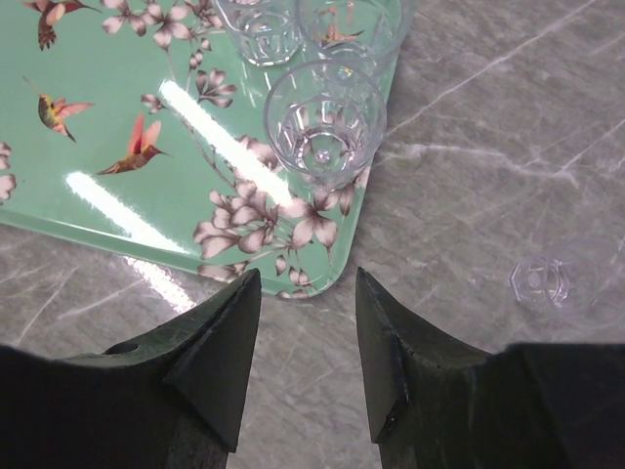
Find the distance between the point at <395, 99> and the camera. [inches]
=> 14.1in.
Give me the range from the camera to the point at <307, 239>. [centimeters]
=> 33.8cm.
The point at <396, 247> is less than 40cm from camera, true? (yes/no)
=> Yes.
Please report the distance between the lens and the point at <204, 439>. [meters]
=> 0.081m.
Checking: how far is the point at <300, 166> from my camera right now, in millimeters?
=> 340mm.
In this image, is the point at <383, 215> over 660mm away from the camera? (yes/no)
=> No.
